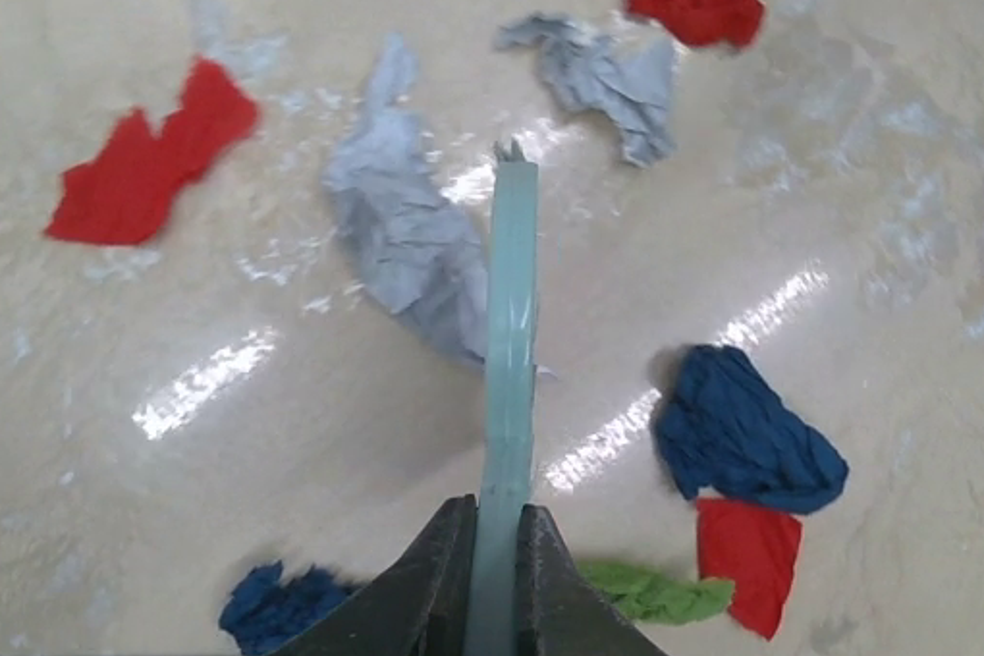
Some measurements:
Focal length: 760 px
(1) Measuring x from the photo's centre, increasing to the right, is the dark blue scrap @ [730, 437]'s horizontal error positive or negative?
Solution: positive
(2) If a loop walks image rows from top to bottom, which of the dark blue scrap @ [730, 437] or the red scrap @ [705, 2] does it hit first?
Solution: the red scrap
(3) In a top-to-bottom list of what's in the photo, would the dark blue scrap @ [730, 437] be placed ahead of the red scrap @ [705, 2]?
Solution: no
